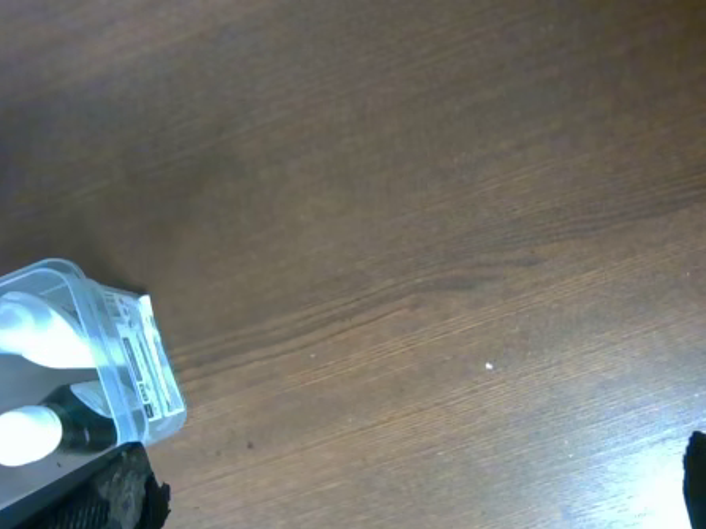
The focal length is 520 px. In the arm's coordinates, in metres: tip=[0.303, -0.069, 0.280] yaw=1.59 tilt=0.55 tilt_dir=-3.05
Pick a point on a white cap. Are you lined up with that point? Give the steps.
White cap: pixel (24, 430)
Going straight down, the gripper lands at: (416, 378)
Gap right in the picture ~ -0.218 m
Gap up in the picture ~ -0.024 m
Picture right, in the arm's axes = (cos(yaw), sin(yaw)) = (cos(1.59), sin(1.59)) = (-0.019, 1.000)
Picture up, in the arm's axes = (-sin(yaw), cos(yaw)) = (-1.000, -0.019)
Move = gap right * picture right + gap up * picture up = -0.218 * (-0.019, 1.000) + (-0.024) * (-1.000, -0.019) = (0.028, -0.218) m
Target = tip + move = (0.303, -0.069) + (0.028, -0.218) = (0.331, -0.287) m
Distance to move = sqrt(0.028**2 + (-0.218)**2) = 0.220 m
Lined up (within 0.02 m)? 0.220 >= 0.02, so no
